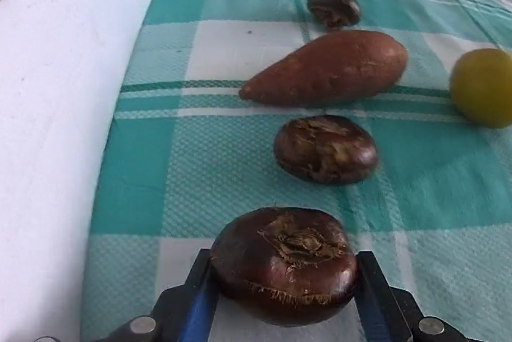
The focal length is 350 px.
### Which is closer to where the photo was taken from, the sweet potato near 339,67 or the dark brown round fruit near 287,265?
The dark brown round fruit.

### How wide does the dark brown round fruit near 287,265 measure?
4.4 cm.

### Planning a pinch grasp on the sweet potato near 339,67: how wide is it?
3.4 cm.

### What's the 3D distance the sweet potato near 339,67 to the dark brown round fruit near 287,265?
10.4 cm.

